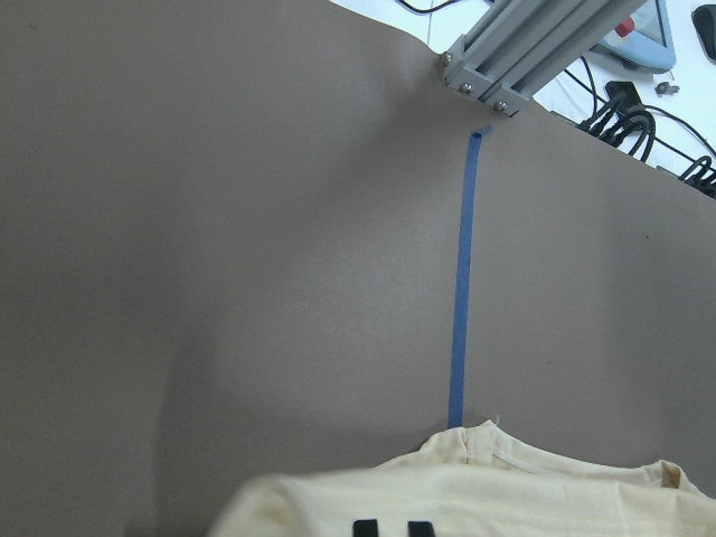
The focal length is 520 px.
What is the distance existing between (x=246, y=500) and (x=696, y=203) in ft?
1.587

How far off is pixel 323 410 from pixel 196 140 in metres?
0.164

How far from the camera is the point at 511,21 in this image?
1.089 feet

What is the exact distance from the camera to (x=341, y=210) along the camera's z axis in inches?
12.49

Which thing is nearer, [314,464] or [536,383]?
[314,464]

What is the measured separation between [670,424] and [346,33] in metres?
0.371

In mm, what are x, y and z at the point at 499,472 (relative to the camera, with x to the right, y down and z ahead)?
(80, 115, 297)

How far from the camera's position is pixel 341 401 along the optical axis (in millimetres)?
279

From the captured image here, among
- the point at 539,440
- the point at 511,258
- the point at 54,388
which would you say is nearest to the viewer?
the point at 54,388

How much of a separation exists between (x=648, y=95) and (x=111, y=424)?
78.0 centimetres

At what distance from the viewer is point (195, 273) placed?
26.6cm

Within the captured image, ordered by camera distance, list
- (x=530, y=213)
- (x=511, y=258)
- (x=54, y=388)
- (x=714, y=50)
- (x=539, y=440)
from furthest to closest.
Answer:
(x=714, y=50) > (x=530, y=213) > (x=511, y=258) > (x=539, y=440) > (x=54, y=388)

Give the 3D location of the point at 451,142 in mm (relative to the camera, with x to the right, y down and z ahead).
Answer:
(67, -93, 376)

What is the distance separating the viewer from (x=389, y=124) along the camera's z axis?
35.6 centimetres

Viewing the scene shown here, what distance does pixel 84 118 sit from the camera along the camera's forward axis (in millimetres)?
266

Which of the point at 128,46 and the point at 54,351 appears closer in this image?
the point at 54,351

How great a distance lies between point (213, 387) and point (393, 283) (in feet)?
0.401

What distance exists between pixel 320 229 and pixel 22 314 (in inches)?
6.07

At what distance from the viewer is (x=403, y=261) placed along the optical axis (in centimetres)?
32.5

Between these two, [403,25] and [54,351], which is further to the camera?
[403,25]

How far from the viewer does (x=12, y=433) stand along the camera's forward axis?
213 mm

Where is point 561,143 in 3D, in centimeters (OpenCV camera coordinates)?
(16.8, -10.6, 43.1)

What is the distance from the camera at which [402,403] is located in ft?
0.966
